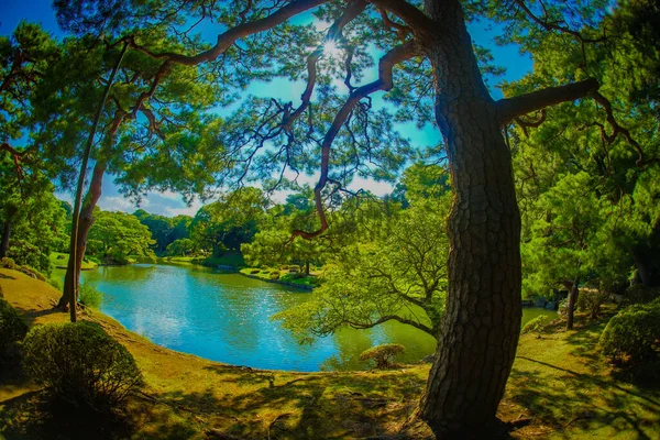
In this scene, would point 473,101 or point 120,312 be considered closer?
point 473,101

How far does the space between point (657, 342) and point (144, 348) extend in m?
6.84

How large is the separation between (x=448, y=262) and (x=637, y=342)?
2.84 metres

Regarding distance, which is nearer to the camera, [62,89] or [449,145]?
[449,145]

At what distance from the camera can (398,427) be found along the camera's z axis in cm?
287

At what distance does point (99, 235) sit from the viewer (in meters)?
37.2

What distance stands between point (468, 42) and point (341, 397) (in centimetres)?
350

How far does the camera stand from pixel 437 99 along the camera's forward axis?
2.98 meters

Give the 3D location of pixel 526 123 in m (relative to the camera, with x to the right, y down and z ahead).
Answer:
(2.19, -1.07, 4.22)

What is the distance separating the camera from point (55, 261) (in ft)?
95.3

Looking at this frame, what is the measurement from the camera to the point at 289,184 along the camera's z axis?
674 cm

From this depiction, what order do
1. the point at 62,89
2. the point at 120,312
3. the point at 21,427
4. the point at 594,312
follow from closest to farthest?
the point at 21,427 < the point at 62,89 < the point at 594,312 < the point at 120,312

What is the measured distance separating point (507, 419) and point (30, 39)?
8.45m

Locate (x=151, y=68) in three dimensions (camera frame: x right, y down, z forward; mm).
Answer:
(-2792, -2363, 5918)

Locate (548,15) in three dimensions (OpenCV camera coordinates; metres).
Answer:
(2.45, -2.28, 4.24)

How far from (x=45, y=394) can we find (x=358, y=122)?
542 cm

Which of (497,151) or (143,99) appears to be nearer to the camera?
(497,151)

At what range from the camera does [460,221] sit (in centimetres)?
268

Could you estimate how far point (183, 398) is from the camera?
382cm

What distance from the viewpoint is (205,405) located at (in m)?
3.71

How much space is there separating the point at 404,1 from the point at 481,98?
0.96 meters

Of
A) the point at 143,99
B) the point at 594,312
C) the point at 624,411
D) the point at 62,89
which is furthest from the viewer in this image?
the point at 594,312

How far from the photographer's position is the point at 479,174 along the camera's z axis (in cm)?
266
